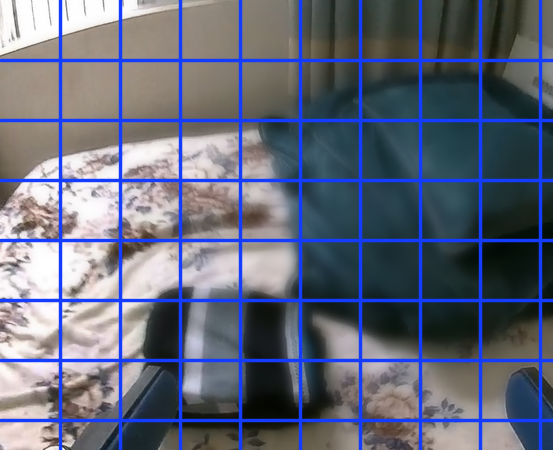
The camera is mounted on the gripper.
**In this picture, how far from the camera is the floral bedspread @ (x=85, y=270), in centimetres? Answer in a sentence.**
The estimated depth of the floral bedspread @ (x=85, y=270) from the camera is 86 cm.

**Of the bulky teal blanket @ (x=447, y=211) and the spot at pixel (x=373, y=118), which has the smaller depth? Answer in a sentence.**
Comparing how far the bulky teal blanket @ (x=447, y=211) and the spot at pixel (x=373, y=118) are from the camera, the nearer is the bulky teal blanket @ (x=447, y=211).

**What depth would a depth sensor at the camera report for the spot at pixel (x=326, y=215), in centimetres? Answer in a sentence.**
The spot at pixel (x=326, y=215) lies at roughly 78 cm from the camera.

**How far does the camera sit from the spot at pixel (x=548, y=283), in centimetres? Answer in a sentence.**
Relative to the camera, the spot at pixel (x=548, y=283) sits at a depth of 61 cm.

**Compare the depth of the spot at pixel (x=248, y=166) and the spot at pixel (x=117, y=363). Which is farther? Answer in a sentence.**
Between the spot at pixel (x=248, y=166) and the spot at pixel (x=117, y=363), the object deeper in the scene is the spot at pixel (x=248, y=166).

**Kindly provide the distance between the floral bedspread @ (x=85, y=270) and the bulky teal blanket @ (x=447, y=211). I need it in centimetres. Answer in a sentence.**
As the crow flies, the floral bedspread @ (x=85, y=270) to the bulky teal blanket @ (x=447, y=211) is 77 cm.

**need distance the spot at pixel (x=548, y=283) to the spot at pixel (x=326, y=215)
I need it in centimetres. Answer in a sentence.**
distance from the spot at pixel (x=548, y=283) to the spot at pixel (x=326, y=215) is roughly 45 cm

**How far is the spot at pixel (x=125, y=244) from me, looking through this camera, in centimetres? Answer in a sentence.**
The spot at pixel (x=125, y=244) has a depth from the camera of 91 cm.

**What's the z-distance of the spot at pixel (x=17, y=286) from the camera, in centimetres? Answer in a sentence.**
From the viewpoint of this photo, the spot at pixel (x=17, y=286) is 84 cm away.

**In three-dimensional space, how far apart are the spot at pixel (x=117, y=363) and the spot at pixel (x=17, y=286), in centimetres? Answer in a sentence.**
Measured in 3D, the distance from the spot at pixel (x=117, y=363) to the spot at pixel (x=17, y=286) is 42 cm.

